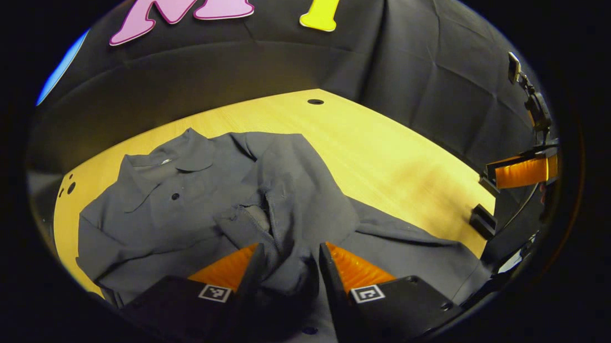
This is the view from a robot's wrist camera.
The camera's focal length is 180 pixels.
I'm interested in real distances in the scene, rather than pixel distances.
The Euclidean distance from the spot at column 238, row 179 to the spot at column 324, row 231 measures 150mm.
The distance between the lens and the spot at column 297, row 124 is 386mm.
Seen from the camera, the spot at column 238, row 179 lies at a depth of 248mm.
